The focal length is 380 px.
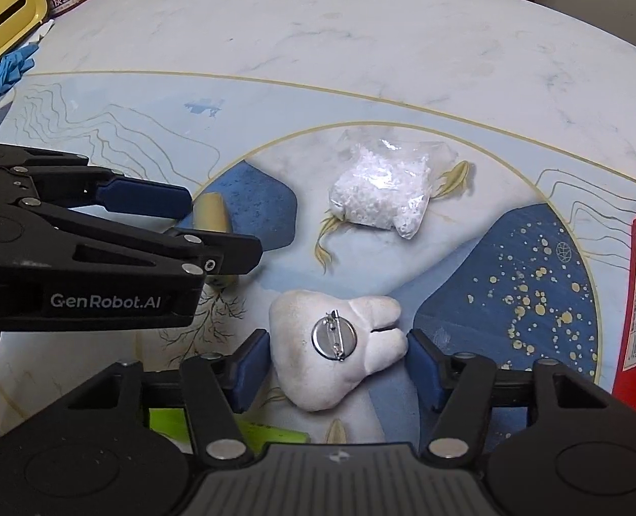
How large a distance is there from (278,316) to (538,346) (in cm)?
12.6

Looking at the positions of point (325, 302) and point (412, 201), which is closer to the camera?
point (325, 302)

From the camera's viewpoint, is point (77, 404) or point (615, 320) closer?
point (77, 404)

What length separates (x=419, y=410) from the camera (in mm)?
154

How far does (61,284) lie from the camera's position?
7.8 centimetres

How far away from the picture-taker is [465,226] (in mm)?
197

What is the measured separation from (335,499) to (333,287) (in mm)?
143

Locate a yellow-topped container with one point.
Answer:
[1, 18]

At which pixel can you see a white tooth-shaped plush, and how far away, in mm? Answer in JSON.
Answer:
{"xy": [325, 349], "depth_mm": 145}

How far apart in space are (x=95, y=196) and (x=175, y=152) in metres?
0.091

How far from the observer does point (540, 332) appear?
0.164m

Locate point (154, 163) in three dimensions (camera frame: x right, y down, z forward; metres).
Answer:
(-0.115, -0.065, 0.243)

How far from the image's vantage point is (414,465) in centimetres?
5.1

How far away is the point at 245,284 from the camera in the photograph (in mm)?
192

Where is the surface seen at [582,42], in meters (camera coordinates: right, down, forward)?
(0.293, -0.242, 0.296)

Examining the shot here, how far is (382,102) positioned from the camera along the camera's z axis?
0.252 metres

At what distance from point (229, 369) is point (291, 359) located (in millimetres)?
45

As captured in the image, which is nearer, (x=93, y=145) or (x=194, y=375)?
(x=194, y=375)

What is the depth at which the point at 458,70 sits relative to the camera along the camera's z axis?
26.9 centimetres
